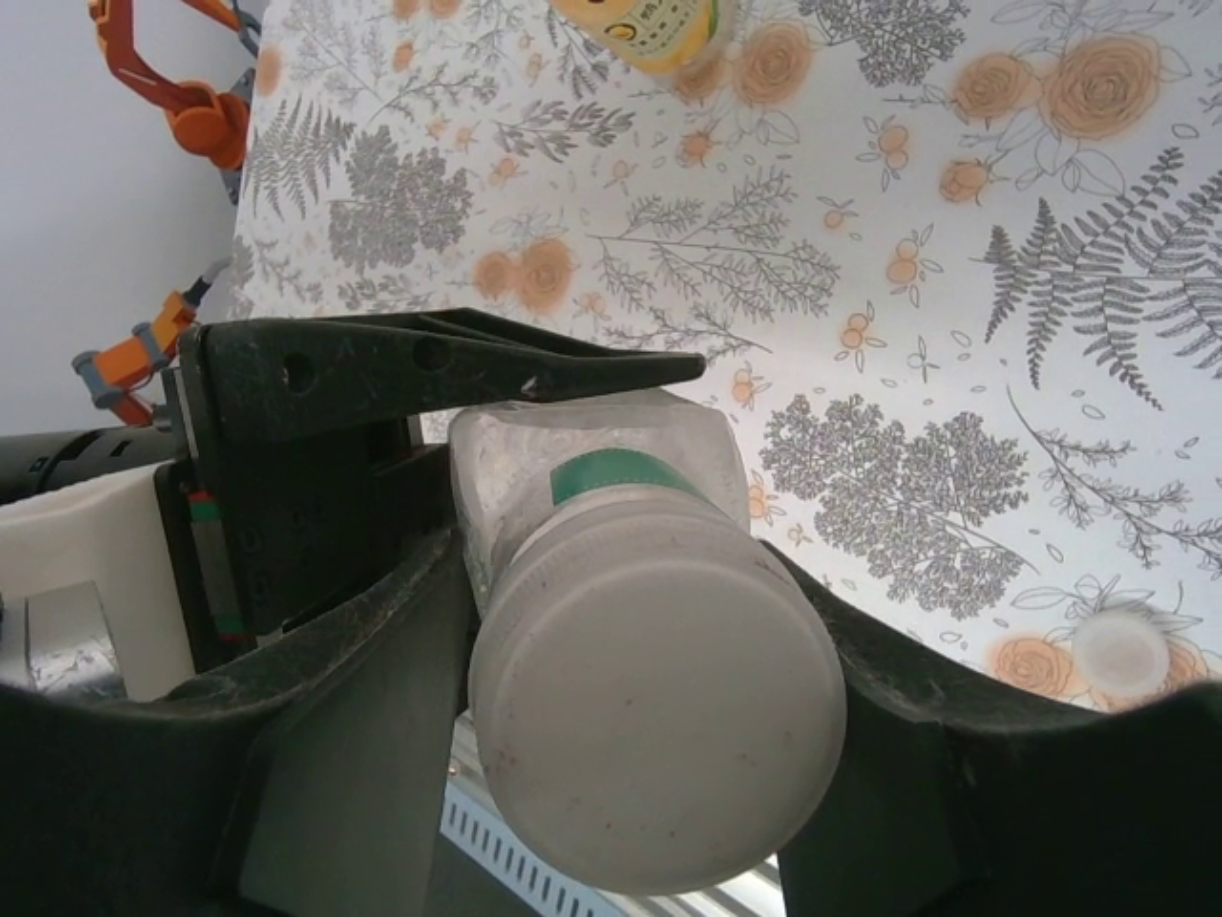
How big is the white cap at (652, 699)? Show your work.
Real span: about 4.7 cm
Opposite edges: (563, 520), (739, 872)
Span in the image = sqrt((739 - 563)^2 + (872 - 520)^2) = 394 px
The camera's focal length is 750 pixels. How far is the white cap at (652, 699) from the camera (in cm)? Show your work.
Depth = focal length * real span / span in the image = 750 * 4.7 / 394 = 8.9 cm
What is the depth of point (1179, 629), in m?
0.286
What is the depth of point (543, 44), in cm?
45.9
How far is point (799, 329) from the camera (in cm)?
37.0
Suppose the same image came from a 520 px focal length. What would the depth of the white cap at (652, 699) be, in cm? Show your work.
Depth = focal length * real span / span in the image = 520 * 4.7 / 394 = 6.2 cm
